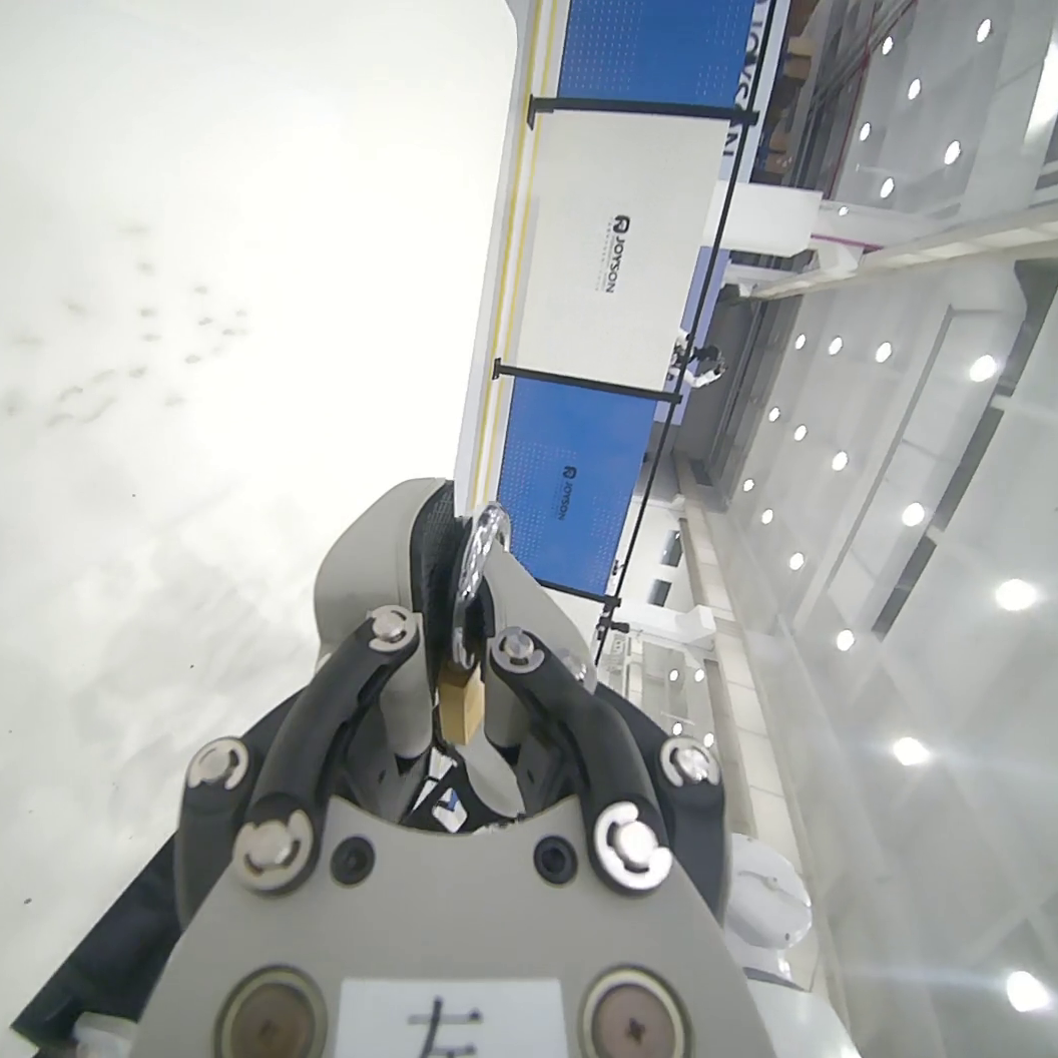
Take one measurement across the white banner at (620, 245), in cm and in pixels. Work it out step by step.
Physical size ~ 101.5 cm
Edges: (532, 233), (696, 256)
Size in pixels = sqrt((696 - 532)**2 + (256 - 233)**2) = 166 px
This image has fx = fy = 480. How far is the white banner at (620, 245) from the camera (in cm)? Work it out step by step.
Depth = focal length * physical size / size in pixels = 480 * 101.5 / 166 = 293.5 cm
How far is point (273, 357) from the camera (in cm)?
27.3
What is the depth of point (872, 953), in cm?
342.1
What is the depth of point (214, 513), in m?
0.268
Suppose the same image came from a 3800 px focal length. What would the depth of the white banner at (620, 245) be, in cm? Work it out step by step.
Depth = focal length * physical size / size in pixels = 3800 * 101.5 / 166 = 2323.5 cm
